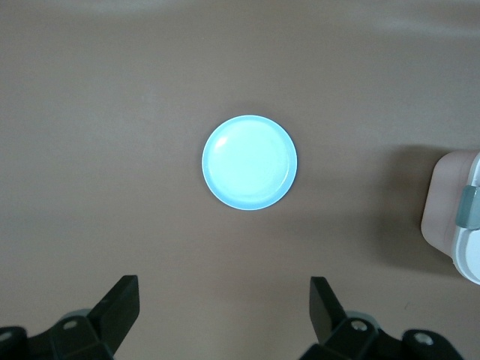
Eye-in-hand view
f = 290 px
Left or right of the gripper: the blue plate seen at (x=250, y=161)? right
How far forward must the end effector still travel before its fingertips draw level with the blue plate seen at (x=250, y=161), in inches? roughly 16.8 in
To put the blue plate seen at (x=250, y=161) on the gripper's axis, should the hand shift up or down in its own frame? up
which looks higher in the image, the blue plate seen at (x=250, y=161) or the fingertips the blue plate seen at (x=250, y=161)
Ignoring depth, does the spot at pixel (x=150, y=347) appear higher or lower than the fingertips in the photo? lower
